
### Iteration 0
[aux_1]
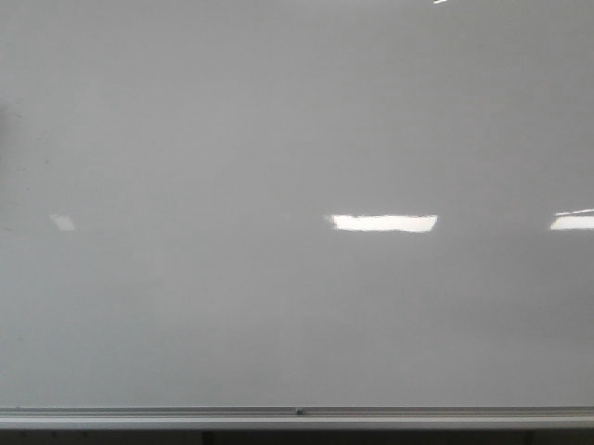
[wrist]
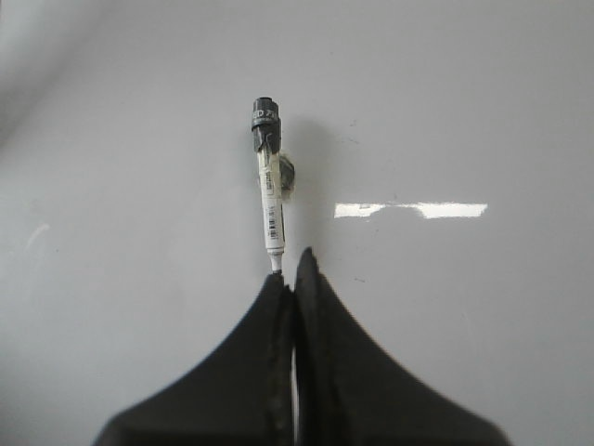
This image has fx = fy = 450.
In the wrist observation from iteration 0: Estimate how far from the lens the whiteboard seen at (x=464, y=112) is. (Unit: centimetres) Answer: 36.5cm

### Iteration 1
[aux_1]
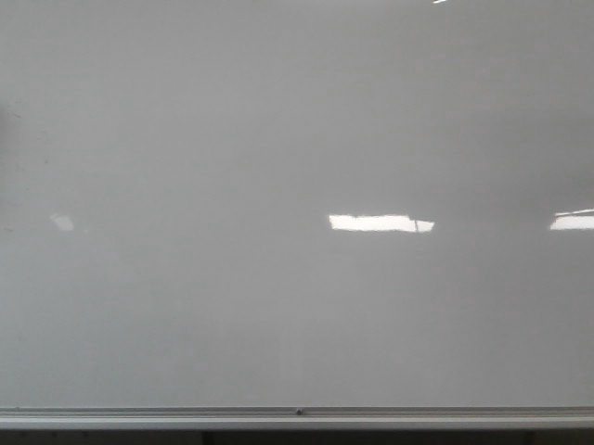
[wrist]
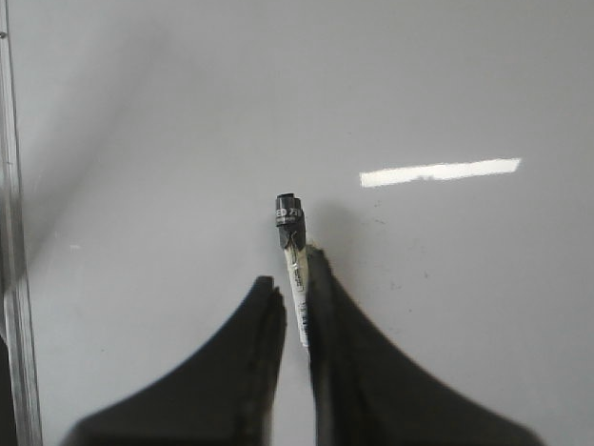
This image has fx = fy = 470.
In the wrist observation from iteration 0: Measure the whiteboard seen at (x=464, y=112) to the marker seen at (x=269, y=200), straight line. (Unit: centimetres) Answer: 17.9cm
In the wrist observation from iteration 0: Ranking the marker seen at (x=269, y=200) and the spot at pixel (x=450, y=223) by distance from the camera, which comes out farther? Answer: the spot at pixel (x=450, y=223)
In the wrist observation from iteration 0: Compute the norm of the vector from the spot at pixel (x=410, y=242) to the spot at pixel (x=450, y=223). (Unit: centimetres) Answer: 3.5cm
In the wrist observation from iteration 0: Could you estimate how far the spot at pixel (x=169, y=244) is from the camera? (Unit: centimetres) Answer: 36.1cm
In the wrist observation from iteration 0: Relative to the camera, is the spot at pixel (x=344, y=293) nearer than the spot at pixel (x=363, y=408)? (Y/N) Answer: N
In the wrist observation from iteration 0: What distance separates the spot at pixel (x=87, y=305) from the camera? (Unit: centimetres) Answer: 36.1cm
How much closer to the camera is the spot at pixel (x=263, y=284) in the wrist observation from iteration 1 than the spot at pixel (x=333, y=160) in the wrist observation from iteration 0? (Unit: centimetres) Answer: 25.1cm
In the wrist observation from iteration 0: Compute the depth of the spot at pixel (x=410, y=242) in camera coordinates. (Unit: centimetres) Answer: 35.6cm
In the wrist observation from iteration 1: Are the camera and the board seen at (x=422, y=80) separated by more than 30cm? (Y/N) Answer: Y
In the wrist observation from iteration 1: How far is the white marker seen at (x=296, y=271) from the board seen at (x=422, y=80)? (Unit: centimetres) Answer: 18.1cm
